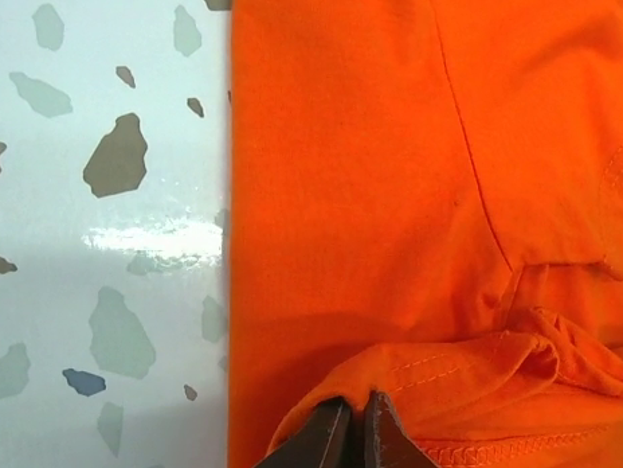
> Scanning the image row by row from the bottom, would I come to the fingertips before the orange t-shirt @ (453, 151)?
yes
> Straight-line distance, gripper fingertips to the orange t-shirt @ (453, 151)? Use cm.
~10.2 centimetres
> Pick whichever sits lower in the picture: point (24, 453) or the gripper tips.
point (24, 453)
